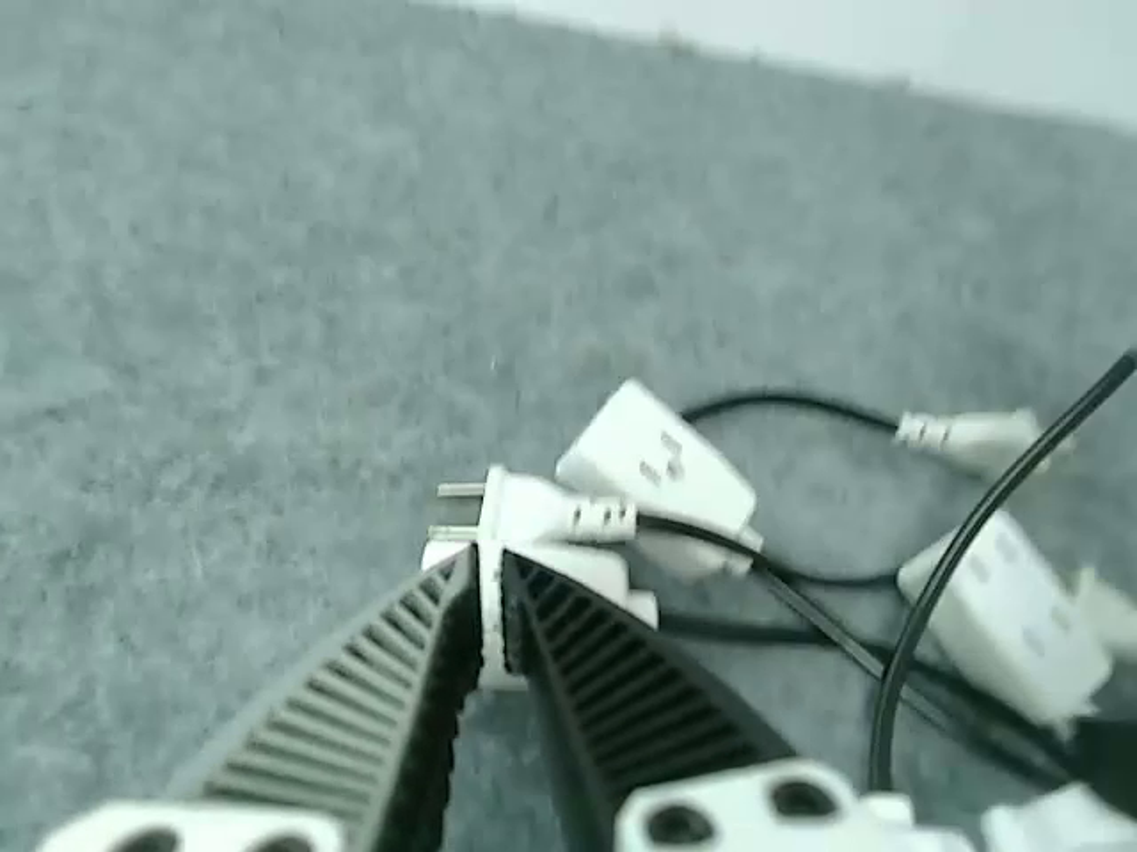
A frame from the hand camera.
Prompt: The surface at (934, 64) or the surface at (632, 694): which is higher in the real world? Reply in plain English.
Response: Of the surface at (934, 64) and the surface at (632, 694), the surface at (632, 694) is higher.

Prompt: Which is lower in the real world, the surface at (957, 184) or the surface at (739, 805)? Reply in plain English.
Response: The one that's lower is the surface at (957, 184).

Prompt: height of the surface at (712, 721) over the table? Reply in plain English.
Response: Relative to the table, the height of the surface at (712, 721) is 0.106 meters.

